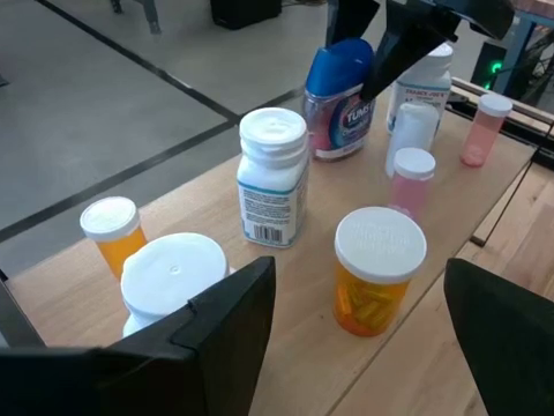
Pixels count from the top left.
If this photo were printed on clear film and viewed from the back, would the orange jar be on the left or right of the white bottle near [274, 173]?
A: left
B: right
A
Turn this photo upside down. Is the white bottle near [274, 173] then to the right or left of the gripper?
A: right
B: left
A
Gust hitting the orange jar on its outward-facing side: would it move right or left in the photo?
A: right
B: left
B
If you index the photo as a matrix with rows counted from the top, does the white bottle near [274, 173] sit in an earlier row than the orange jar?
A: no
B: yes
B
